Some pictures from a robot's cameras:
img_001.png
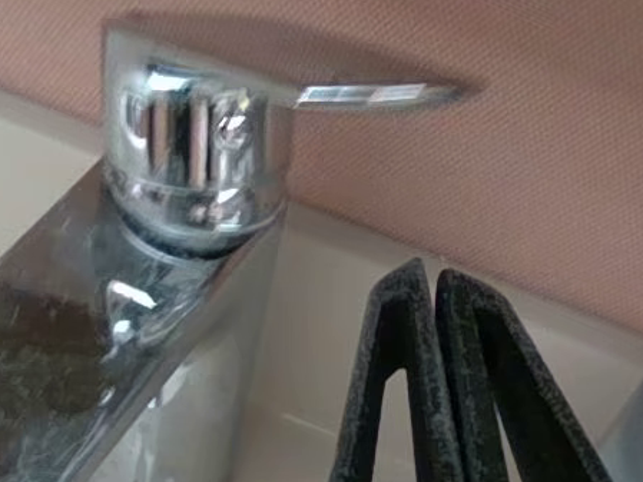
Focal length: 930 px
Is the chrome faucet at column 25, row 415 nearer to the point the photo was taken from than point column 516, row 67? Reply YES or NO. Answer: YES
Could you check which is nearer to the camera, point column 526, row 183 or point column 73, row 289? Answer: Point column 73, row 289
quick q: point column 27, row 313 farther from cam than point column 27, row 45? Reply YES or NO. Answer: NO
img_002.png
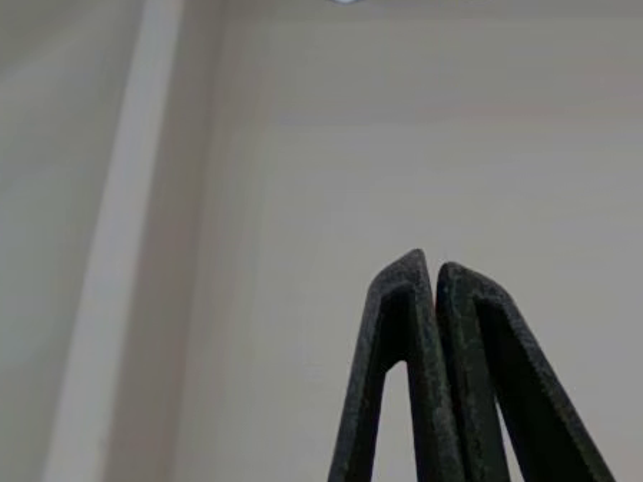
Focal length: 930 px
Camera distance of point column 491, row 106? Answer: About 0.397 meters
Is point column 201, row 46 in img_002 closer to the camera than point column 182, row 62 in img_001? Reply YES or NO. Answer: NO
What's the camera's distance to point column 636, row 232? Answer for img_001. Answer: About 0.251 meters
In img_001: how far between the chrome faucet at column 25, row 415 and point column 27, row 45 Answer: About 0.142 meters
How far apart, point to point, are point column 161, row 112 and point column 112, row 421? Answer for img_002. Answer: About 0.120 meters
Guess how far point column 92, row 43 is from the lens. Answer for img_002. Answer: About 0.439 meters
